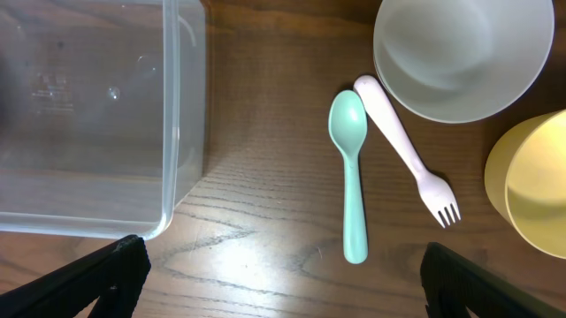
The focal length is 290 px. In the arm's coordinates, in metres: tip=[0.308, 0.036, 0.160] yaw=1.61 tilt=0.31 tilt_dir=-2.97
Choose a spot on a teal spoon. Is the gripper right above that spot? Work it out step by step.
Teal spoon: pixel (347, 117)
Where the gripper would land: (289, 172)
Gap right in the image: about 0.050 m
Gap up in the image: about 0.051 m
Image right, in the arm's axes = (cos(yaw), sin(yaw)) = (cos(1.61), sin(1.61)) = (-0.039, 0.999)
Image up, in the arm's axes = (-sin(yaw), cos(yaw)) = (-0.999, -0.039)
Move = gap right * image right + gap up * image up = 0.050 * (-0.039, 0.999) + 0.051 * (-0.999, -0.039) = (-0.053, 0.048) m
Target = tip + move = (0.308, 0.036) + (-0.053, 0.048) = (0.255, 0.084) m
Distance to move = sqrt((-0.053)^2 + 0.048^2) = 0.072 m
Lined up (within 0.02 m)? 0.072 >= 0.02, so no
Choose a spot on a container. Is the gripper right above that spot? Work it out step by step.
Container: pixel (103, 58)
Where the gripper would land: (289, 172)
Gap right in the image: about -0.171 m
Gap up in the image: about 0.105 m
Image right, in the arm's axes = (cos(yaw), sin(yaw)) = (cos(1.61), sin(1.61)) = (-0.039, 0.999)
Image up, in the arm's axes = (-sin(yaw), cos(yaw)) = (-0.999, -0.039)
Move = gap right * image right + gap up * image up = -0.171 * (-0.039, 0.999) + 0.105 * (-0.999, -0.039) = (-0.098, -0.175) m
Target = tip + move = (0.308, 0.036) + (-0.098, -0.175) = (0.210, -0.139) m
Distance to move = sqrt((-0.098)^2 + (-0.175)^2) = 0.201 m
Lined up (within 0.02 m)? 0.201 >= 0.02, so no
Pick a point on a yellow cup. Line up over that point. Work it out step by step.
Yellow cup: pixel (525, 166)
Where the gripper would land: (289, 172)
Gap right in the image: about 0.208 m
Gap up in the image: about 0.010 m
Image right, in the arm's axes = (cos(yaw), sin(yaw)) = (cos(1.61), sin(1.61)) = (-0.039, 0.999)
Image up, in the arm's axes = (-sin(yaw), cos(yaw)) = (-0.999, -0.039)
Move = gap right * image right + gap up * image up = 0.208 * (-0.039, 0.999) + 0.010 * (-0.999, -0.039) = (-0.018, 0.207) m
Target = tip + move = (0.308, 0.036) + (-0.018, 0.207) = (0.290, 0.243) m
Distance to move = sqrt((-0.018)^2 + 0.207^2) = 0.208 m
Lined up to begin with (within 0.02 m)? 0.208 >= 0.02, so no
